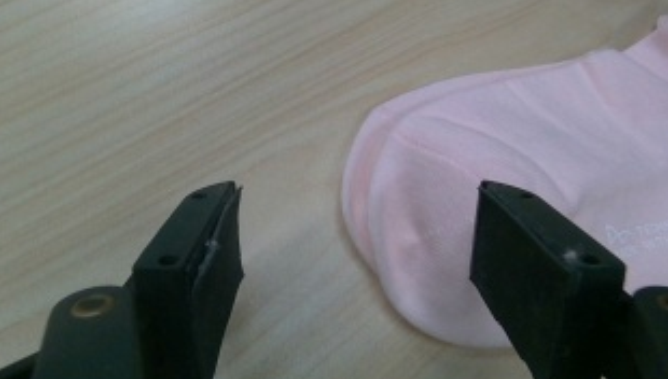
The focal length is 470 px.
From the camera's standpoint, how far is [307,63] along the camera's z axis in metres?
0.163

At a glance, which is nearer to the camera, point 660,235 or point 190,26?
point 660,235

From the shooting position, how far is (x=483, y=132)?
0.134m

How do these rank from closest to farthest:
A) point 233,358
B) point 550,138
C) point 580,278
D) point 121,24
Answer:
point 580,278 < point 233,358 < point 550,138 < point 121,24

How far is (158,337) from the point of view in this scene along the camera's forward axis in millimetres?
72

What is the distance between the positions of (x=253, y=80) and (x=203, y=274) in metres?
0.096

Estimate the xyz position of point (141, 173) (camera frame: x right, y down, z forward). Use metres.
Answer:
(-0.058, -0.005, 0.138)

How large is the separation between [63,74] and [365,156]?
10.3 cm

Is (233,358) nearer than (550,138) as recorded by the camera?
Yes

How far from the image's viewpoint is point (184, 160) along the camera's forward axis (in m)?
0.142

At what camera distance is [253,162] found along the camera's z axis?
14.4cm

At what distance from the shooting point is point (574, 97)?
0.515 feet

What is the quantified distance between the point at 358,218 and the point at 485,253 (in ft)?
0.168

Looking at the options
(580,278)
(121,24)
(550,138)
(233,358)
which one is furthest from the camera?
(121,24)

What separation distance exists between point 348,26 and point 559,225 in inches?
4.63

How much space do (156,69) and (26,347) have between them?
92 millimetres

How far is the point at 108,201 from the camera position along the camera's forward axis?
0.133 metres

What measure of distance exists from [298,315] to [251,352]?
0.051 ft

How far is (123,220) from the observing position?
132mm

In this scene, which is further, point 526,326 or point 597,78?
point 597,78

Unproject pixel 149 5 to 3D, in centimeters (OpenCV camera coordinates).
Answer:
(-6.7, -6.7, 16.7)

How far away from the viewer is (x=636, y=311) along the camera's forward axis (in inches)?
2.61

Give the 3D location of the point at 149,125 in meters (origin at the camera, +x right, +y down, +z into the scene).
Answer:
(-0.059, -0.020, 0.145)
